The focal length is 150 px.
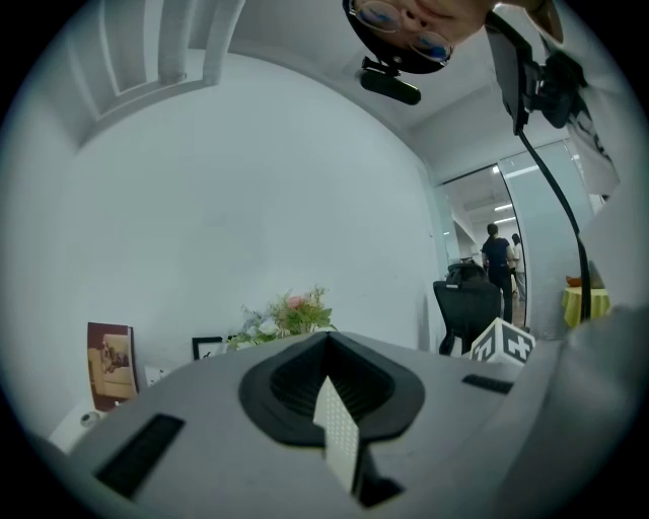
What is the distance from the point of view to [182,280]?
0.33 metres

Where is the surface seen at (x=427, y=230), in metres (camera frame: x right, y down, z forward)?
(1.003, -0.272, 1.321)

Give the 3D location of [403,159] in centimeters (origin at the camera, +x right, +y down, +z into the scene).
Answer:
(81.3, -102.7, 132.5)

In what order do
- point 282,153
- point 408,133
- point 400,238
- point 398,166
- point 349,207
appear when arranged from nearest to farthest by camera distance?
point 282,153, point 349,207, point 400,238, point 398,166, point 408,133

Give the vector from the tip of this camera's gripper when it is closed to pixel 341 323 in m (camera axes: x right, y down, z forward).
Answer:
(0.059, 0.214, 0.482)

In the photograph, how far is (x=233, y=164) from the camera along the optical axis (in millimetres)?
444

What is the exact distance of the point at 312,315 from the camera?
402 mm

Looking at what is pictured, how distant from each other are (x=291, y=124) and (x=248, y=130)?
0.23 m

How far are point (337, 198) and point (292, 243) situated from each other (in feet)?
1.07

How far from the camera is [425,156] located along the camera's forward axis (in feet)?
6.90

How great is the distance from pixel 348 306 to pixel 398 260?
1.611ft

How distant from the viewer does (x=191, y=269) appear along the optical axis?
34.9 cm

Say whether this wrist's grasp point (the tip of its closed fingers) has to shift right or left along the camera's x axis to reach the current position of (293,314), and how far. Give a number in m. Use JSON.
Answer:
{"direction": "left", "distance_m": 0.092}

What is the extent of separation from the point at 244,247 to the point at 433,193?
2265mm

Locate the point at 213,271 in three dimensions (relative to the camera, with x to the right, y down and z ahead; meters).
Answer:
(-0.319, 0.037, 0.383)

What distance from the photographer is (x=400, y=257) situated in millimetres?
917

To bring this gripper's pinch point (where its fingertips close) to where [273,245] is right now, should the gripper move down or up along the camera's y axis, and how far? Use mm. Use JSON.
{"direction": "up", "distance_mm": 95}

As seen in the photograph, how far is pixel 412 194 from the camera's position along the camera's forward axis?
4.080ft

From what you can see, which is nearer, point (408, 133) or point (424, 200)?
point (424, 200)

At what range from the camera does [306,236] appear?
56.8 centimetres

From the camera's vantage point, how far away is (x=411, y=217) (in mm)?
1128

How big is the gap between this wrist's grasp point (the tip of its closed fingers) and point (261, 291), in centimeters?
39.9

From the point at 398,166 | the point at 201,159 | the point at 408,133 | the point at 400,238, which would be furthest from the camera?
the point at 408,133

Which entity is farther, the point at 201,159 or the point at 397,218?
the point at 397,218

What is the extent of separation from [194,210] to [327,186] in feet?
1.75

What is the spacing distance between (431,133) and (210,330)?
11.755 feet

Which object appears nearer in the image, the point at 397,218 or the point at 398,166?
the point at 397,218
